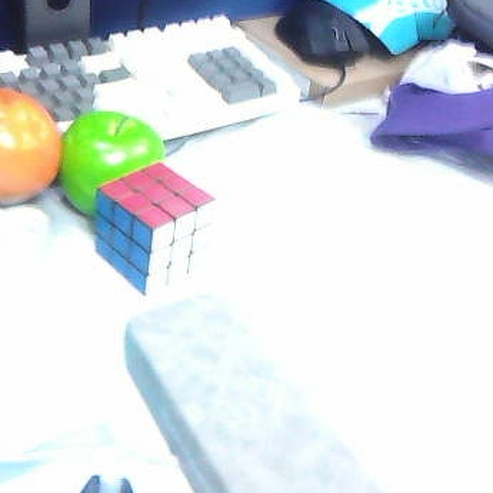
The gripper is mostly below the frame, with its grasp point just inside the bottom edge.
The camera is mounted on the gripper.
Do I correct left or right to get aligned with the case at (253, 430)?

right

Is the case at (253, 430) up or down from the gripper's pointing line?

down

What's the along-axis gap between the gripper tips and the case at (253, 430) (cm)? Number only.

15.9

